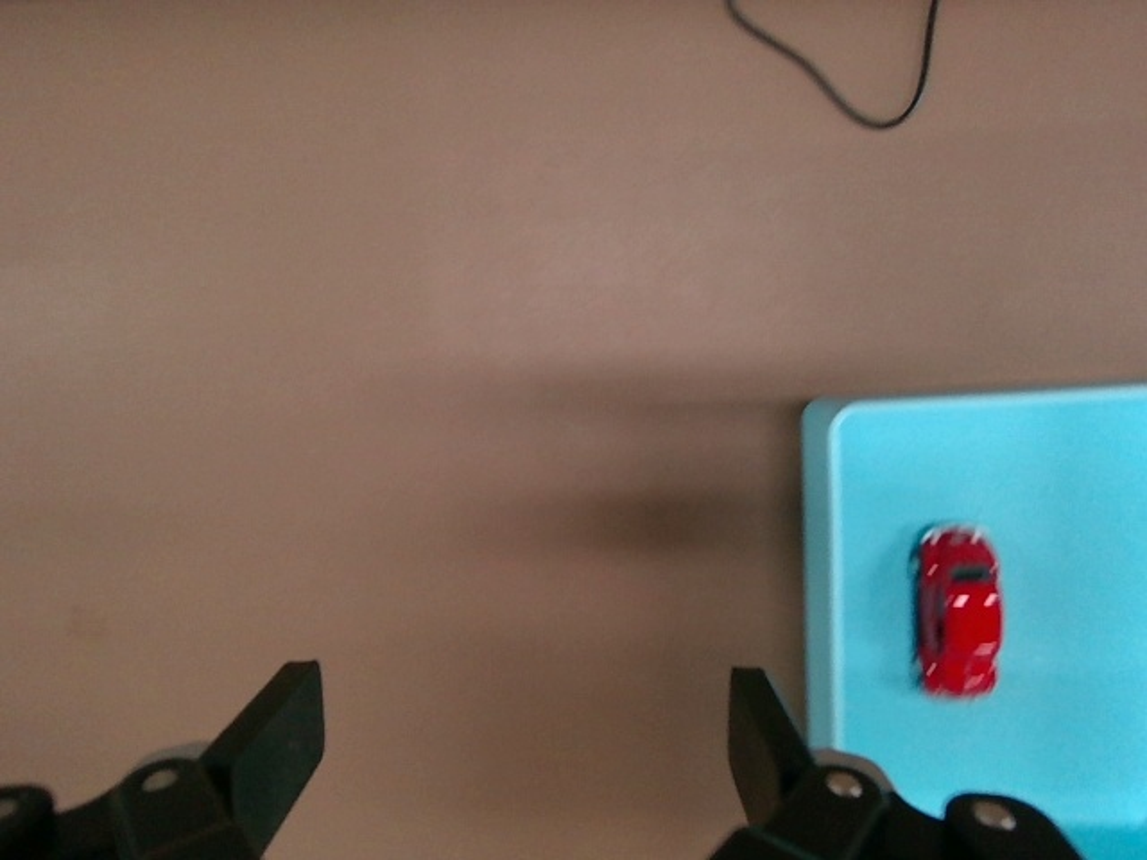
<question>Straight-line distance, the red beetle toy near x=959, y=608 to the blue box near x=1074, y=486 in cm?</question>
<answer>11.1</answer>
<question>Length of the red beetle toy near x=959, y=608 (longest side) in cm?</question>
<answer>10.6</answer>
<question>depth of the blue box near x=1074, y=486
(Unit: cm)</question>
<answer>43.1</answer>
